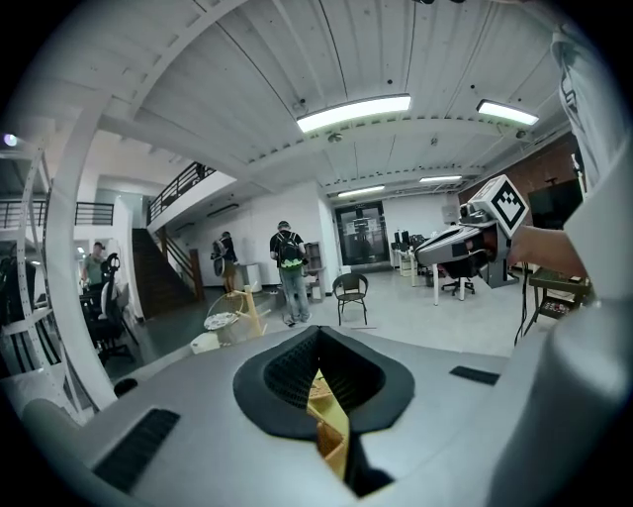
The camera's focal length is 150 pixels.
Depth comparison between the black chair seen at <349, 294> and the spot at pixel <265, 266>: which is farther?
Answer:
The spot at pixel <265, 266> is more distant.
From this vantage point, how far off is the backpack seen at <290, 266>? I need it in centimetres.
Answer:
Approximately 227 centimetres.
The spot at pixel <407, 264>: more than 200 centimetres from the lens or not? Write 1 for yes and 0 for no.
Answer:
1
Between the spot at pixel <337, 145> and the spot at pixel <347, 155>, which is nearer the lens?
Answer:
The nearer one is the spot at pixel <337, 145>.
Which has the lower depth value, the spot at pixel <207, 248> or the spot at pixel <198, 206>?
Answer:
That's the spot at pixel <198, 206>.
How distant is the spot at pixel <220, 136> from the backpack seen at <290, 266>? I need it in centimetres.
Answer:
My estimate is 220 centimetres.
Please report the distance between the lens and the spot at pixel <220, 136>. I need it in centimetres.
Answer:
Its depth is about 155 centimetres.
